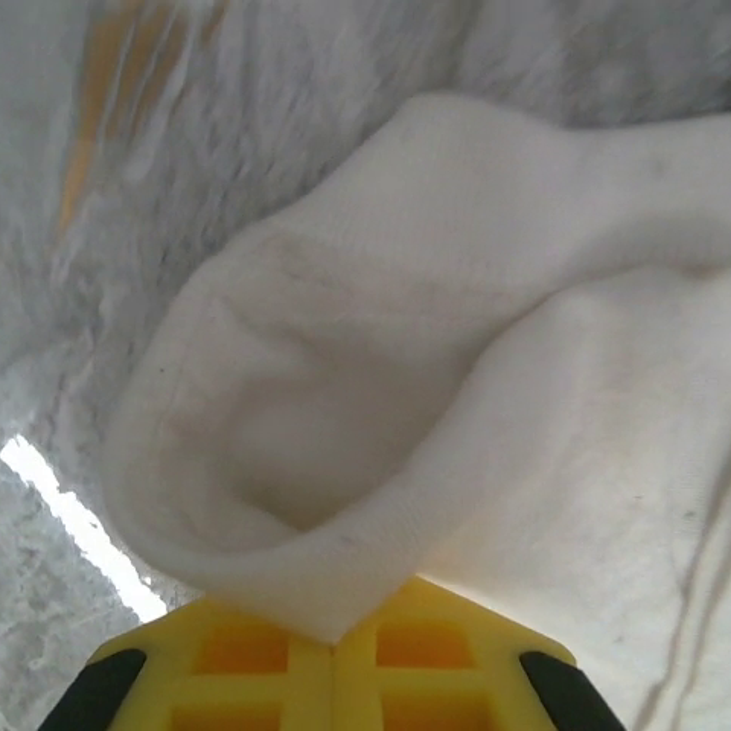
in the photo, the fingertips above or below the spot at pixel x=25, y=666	above
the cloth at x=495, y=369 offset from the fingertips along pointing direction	1.2 centimeters
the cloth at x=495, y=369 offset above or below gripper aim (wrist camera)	up: 3.3 centimeters
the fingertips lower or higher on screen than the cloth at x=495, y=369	lower
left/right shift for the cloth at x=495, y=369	right: 2.5 centimeters
